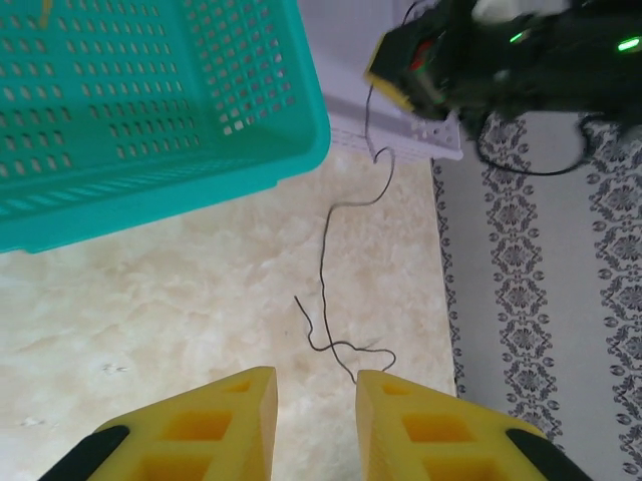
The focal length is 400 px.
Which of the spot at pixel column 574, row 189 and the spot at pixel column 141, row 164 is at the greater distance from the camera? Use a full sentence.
Of the spot at pixel column 574, row 189 and the spot at pixel column 141, row 164, the more remote from the camera is the spot at pixel column 574, row 189.

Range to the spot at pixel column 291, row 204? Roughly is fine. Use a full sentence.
The range from the camera to the spot at pixel column 291, row 204 is 0.39 meters.

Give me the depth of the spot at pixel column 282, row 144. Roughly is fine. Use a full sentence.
The range from the camera to the spot at pixel column 282, row 144 is 0.29 meters.

